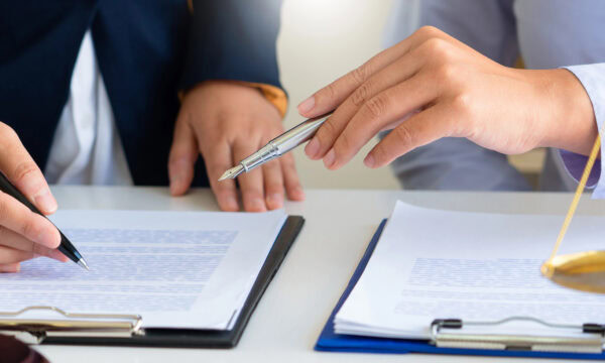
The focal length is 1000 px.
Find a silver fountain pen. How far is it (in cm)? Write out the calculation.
Position in the image: (277, 146)
Edges: (219, 180), (331, 113)
Span in pixels = sqrt((331 - 219)**2 + (180 - 113)**2) = 131 px
Actual span ~ 8.5 cm
Depth = focal length * actual span / span in pixels = 1000 * 8.5 / 131 = 64.9 cm
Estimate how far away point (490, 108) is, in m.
0.617
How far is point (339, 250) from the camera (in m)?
0.655
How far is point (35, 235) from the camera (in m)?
0.590
